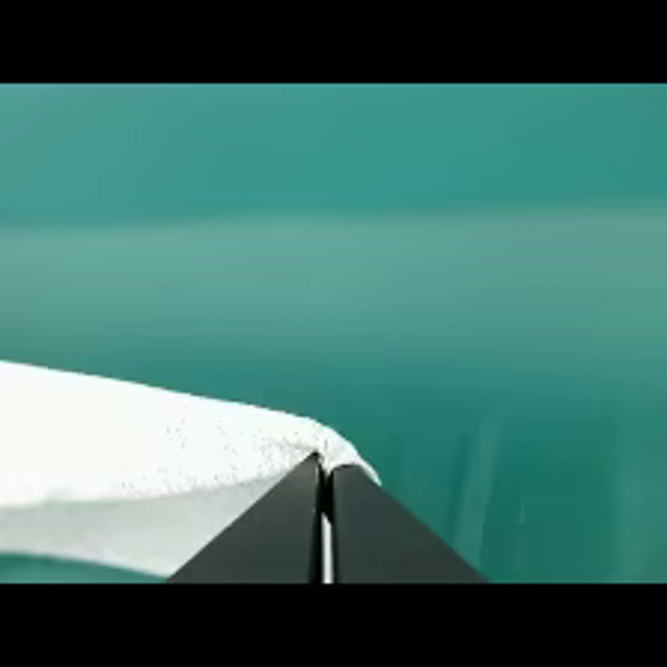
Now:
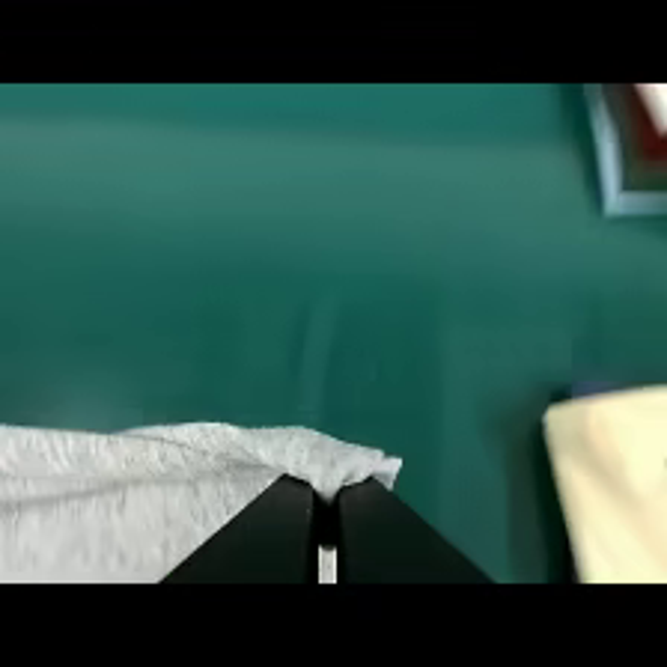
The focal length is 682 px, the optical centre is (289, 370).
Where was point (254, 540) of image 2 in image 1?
on the gripper
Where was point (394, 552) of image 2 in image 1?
on the gripper
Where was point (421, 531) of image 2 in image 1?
on the gripper
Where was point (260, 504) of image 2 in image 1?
on the gripper
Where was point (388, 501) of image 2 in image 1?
on the gripper
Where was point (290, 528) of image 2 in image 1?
on the gripper
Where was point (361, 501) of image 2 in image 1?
on the gripper
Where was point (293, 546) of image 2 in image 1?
on the gripper
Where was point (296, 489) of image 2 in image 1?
on the gripper
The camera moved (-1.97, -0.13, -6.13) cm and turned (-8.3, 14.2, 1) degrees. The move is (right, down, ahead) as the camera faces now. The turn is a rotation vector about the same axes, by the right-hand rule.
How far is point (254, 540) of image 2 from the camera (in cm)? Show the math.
Match in image 1: it moves with the camera, so can't triangulate
Depth by eye ≈ 11.8 cm
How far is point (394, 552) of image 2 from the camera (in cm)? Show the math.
Match in image 1: it moves with the camera, so can't triangulate
Depth by eye ≈ 11.3 cm
